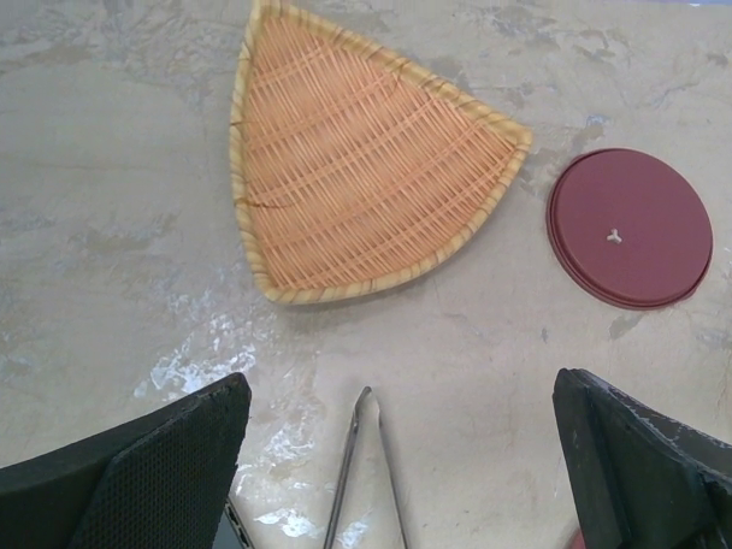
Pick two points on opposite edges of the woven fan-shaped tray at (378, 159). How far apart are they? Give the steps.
Physical size ≈ 18.7 cm
Edge pixels: (231, 124), (463, 243)
Size in the image = √((463 - 231)² + (243 - 124)²) = 261 px
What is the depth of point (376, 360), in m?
0.37
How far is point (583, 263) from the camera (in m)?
0.41
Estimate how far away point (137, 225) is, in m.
0.38
